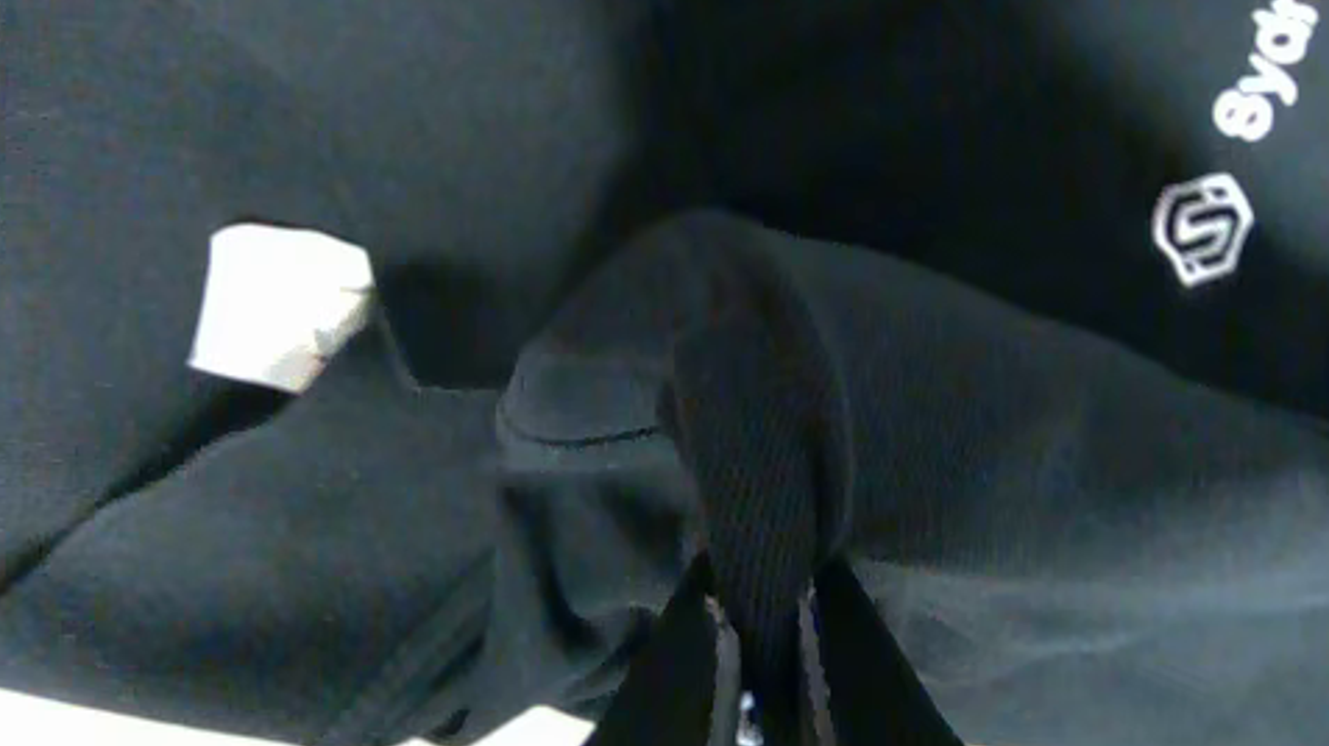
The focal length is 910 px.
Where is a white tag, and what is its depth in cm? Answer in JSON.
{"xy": [277, 304], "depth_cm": 16.5}
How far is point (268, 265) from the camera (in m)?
0.163
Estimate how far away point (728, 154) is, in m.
0.168
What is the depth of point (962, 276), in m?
0.181
